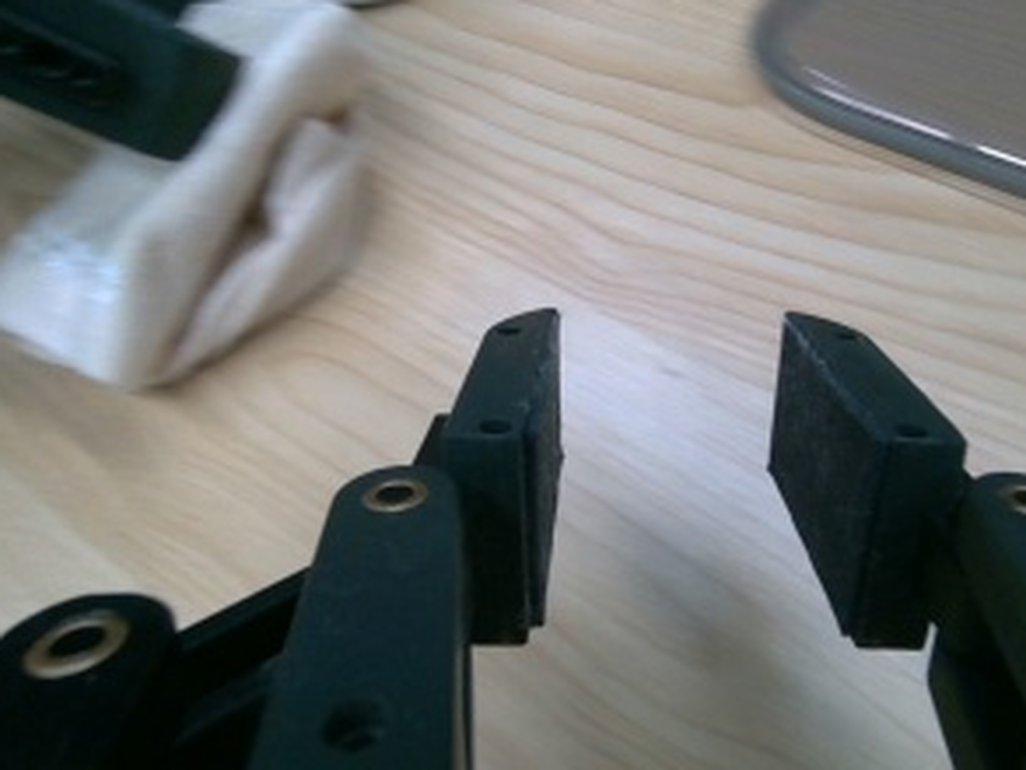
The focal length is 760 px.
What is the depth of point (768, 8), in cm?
21.3
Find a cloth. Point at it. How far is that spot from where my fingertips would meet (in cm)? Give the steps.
Where the fingertips would meet: at (668, 394), depth ≈ 11.2 cm
Cloth: at (183, 246), depth ≈ 14.0 cm
Ahead = object depth - fingertip depth = 14.0 - 11.2 = 2.8 cm
Right of the fingertips ≈ -8.7 cm
Down from the fingertips ≈ -2.5 cm
Straight-line distance = sqrt(ahead^2 + right^2 + down^2) = sqrt(2.8^2 + (-8.7)^2 + (-2.5)^2) = 9.5 cm
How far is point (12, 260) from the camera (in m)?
0.148
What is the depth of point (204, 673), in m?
0.062
